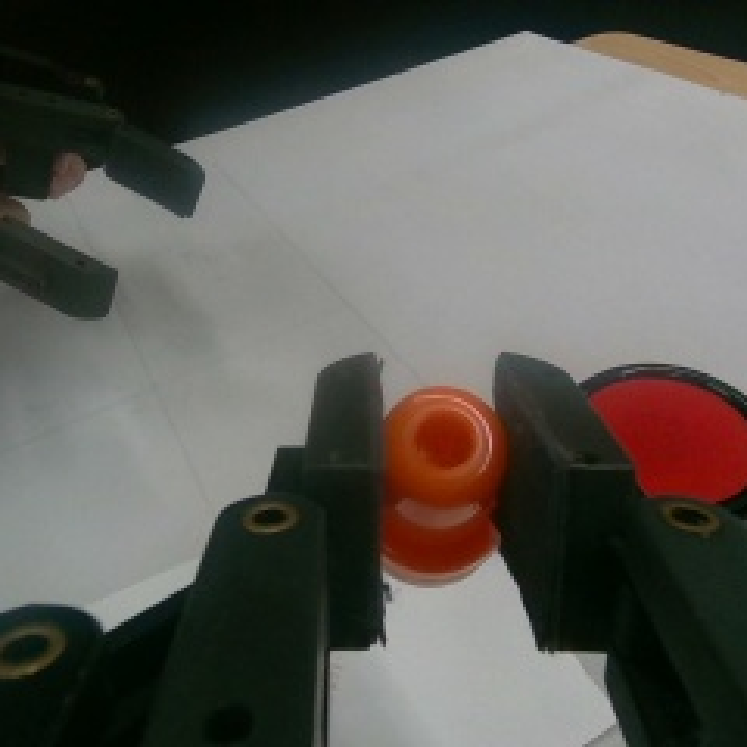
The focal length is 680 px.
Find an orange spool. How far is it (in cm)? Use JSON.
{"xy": [446, 443], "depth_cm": 9.4}
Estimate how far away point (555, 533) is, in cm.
7.5
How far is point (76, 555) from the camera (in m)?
0.225
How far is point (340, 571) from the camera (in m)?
0.075
